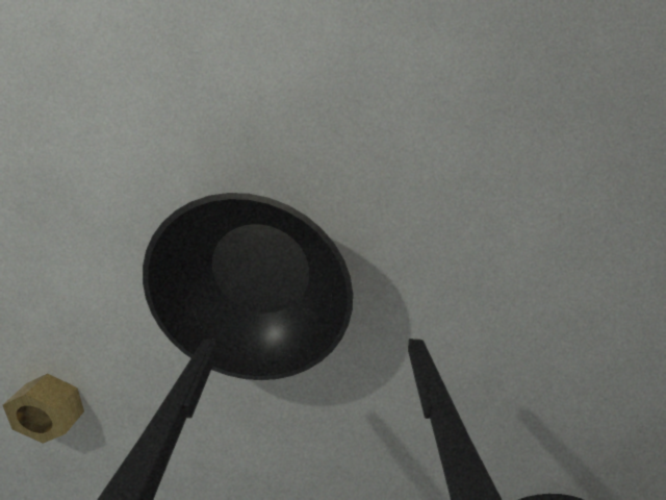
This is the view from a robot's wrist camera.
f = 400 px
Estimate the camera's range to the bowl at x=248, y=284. 235 mm.
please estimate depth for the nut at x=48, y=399 266 mm.
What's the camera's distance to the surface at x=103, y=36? 191 mm.
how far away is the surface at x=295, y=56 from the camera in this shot 189 mm.
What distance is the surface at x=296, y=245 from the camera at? 223 mm.
